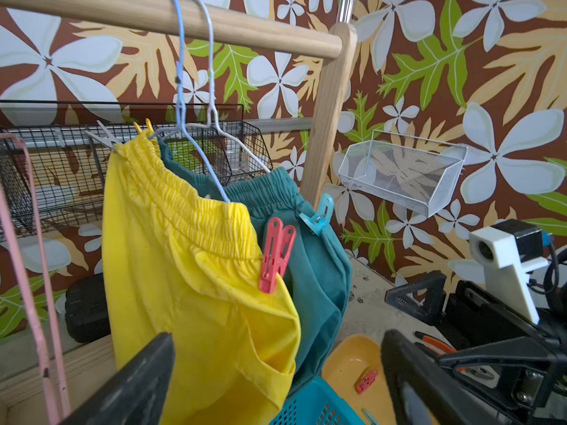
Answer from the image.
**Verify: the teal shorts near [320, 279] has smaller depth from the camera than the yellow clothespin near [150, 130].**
Yes

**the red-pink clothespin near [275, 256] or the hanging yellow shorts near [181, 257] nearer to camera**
The red-pink clothespin

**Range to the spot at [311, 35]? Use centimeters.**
About 30.5cm

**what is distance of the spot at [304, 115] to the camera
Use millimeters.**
About 816mm

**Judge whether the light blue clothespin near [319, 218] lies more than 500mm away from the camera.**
No

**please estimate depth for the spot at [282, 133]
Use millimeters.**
About 782mm

